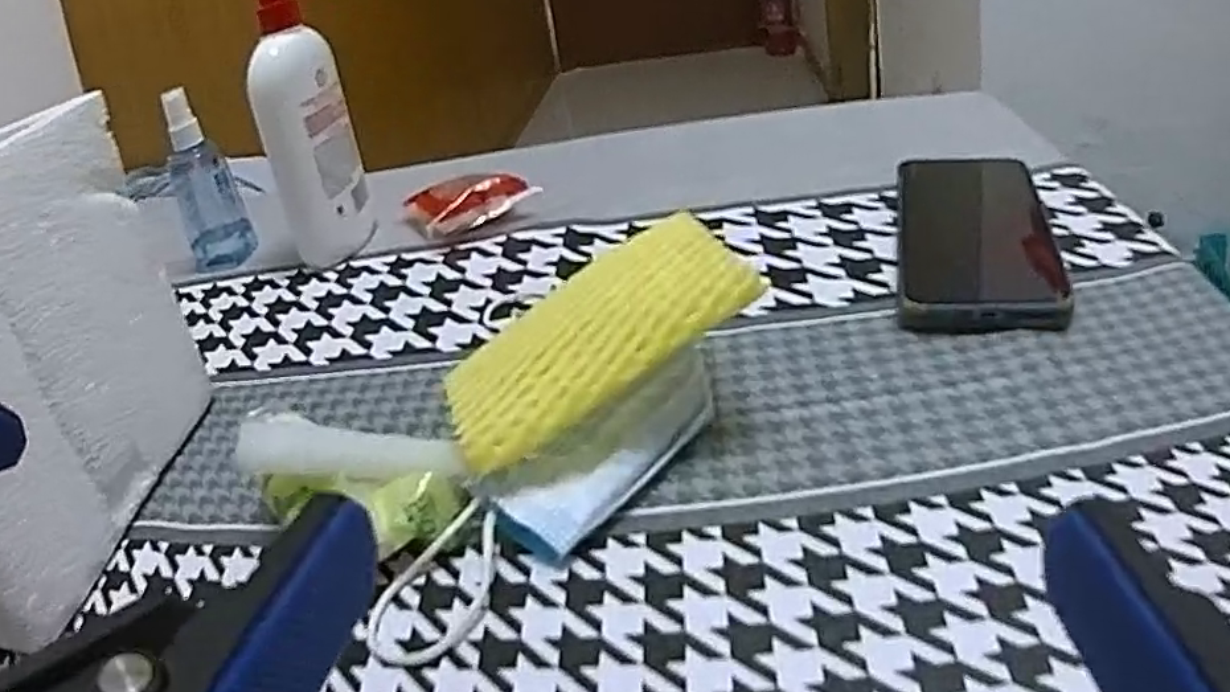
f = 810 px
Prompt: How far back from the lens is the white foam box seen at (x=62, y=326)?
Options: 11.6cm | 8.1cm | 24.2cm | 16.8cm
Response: 24.2cm

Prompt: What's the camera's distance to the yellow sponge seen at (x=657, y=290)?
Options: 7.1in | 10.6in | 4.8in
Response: 10.6in

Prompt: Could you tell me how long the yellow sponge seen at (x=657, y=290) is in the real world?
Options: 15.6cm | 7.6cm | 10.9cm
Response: 10.9cm

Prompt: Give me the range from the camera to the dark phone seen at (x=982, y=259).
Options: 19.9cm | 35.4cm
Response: 35.4cm

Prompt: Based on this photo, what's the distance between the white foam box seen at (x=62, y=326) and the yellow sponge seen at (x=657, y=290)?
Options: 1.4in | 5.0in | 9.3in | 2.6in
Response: 9.3in

